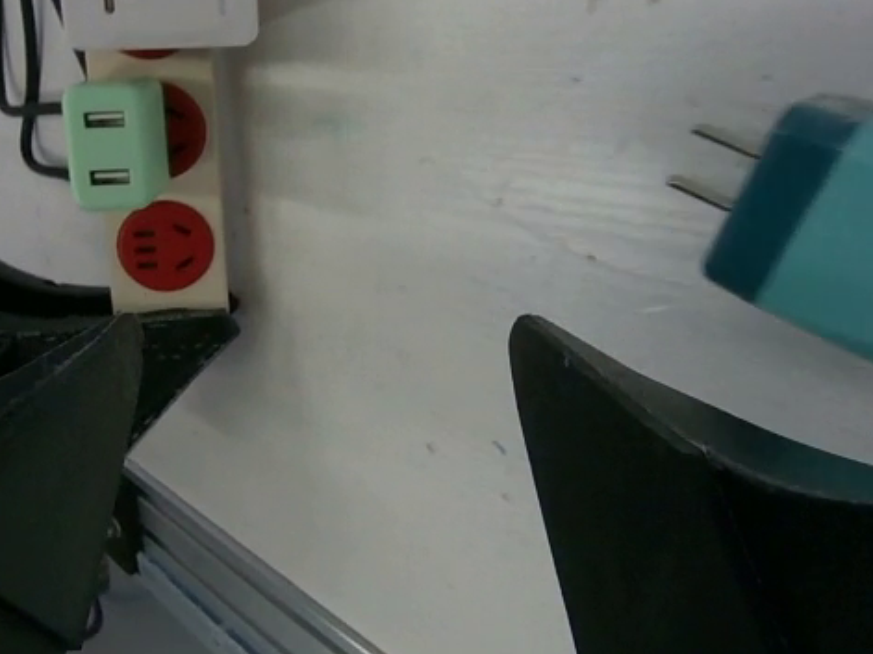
If a spotlight sweeping sideways lit the green adapter first and then the teal plug, which way was it moving, right or left?
Answer:
right
An arrow drawn on the photo from the green adapter to the teal plug points which way horizontally, right or left?
Answer:
right
Does reaching the green adapter with the camera take a longer move than reaching the teal plug?
Answer:
yes
Suppose a radar at the camera lens pinged once. Would the echo off the teal plug arrive after the echo off the green adapter?
Answer:
no
